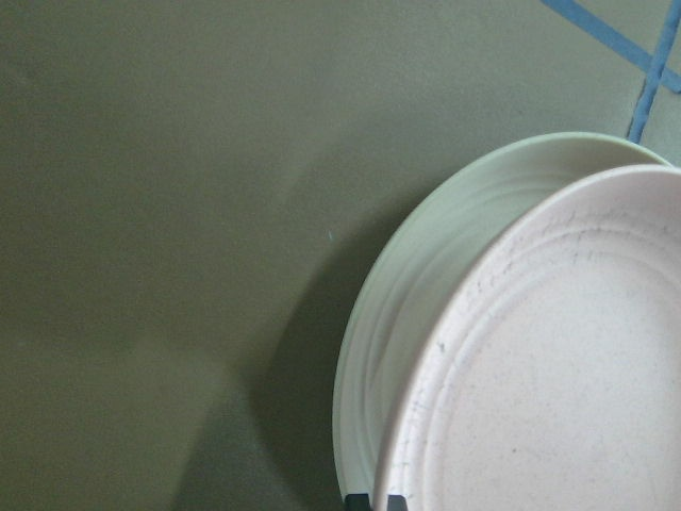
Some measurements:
Input: the camera and pixel (608, 97) less than 100 mm apart?
Output: no
Input: Checking: how far is pixel (569, 137) from pixel (583, 477)? (in mm)
Output: roughly 139 mm
Input: Looking at this photo, what's the depth of pixel (583, 477)? (in mm)
Output: roughly 197 mm
Input: Report the depth value at pixel (321, 359). (in mm)
Output: roughly 210 mm
Input: whats closer to the camera pixel (569, 137) or pixel (126, 18)
Output: pixel (126, 18)
Input: What distance separates pixel (520, 309) from the camera? (in mm)
Output: roughly 188 mm
Input: Can you tell how far pixel (336, 209) is from the camera? (in mm)
Output: roughly 208 mm
